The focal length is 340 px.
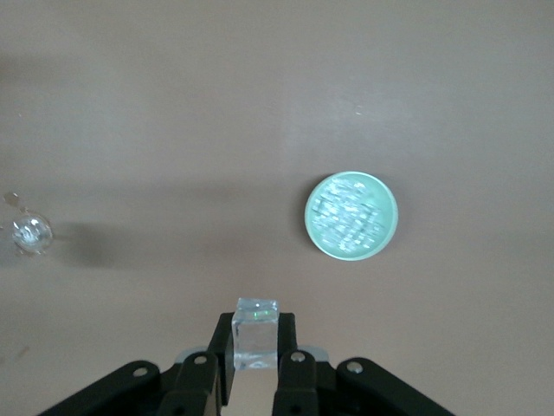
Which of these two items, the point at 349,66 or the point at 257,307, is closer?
the point at 257,307

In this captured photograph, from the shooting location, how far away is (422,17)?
19.61 inches

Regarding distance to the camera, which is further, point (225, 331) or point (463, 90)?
point (463, 90)

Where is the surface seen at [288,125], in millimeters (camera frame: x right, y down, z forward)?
(15, -134, 532)

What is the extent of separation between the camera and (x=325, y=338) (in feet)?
1.94

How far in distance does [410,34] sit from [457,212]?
0.949ft

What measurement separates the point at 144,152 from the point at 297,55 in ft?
0.95

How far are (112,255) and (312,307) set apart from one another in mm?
360

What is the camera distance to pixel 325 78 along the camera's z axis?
51.8 centimetres

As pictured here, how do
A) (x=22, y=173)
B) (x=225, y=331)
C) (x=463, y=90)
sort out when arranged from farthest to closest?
(x=22, y=173) > (x=463, y=90) > (x=225, y=331)

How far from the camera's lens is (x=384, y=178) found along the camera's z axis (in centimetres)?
54.1

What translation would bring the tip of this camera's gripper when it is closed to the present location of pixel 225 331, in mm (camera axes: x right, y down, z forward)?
(-12, -9, -23)

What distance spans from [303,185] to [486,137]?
0.30m

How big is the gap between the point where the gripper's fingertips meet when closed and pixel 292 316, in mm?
23

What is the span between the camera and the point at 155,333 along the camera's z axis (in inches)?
23.70

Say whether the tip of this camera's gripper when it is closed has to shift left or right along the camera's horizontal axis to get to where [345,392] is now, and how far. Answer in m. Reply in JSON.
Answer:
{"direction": "right", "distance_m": 0.032}

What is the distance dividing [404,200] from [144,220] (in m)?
0.43

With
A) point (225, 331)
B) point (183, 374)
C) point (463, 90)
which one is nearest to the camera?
point (183, 374)

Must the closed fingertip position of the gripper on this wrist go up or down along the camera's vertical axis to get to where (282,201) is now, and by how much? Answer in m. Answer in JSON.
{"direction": "up", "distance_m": 0.073}

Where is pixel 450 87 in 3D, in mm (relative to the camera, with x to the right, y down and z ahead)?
(265, -188, 514)

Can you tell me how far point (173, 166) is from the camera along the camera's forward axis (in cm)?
55.0

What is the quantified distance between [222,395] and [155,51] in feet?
1.75

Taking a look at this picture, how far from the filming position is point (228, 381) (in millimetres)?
133

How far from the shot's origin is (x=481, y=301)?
1.869 ft

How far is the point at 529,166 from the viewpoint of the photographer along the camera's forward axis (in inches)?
20.84

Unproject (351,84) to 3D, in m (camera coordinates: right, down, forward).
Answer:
(0.112, -0.194, 0.518)
